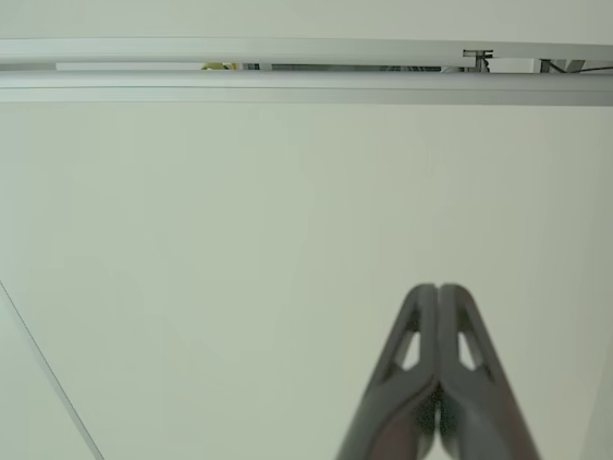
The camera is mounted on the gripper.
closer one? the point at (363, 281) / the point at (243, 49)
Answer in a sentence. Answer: It's the point at (243, 49).
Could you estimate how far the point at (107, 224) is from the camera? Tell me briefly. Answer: Somewhere near 89.4 centimetres.
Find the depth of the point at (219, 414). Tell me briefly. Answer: About 108.6 centimetres from the camera.
